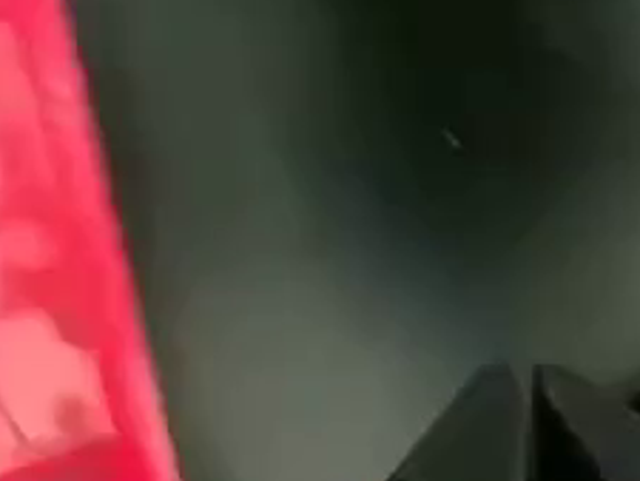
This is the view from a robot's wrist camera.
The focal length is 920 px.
Point [624, 456] and point [311, 209]: which is further from the camera?
=> point [311, 209]
Of point [32, 149] and point [627, 4], which has the smaller depth?
=> point [32, 149]
Find the distance between point [311, 209] and point [578, 175]. A rough figure will do.
=> 4 in
So how far away from us is point [374, 268] in this picture? A rough figure will do.
=> 12 in
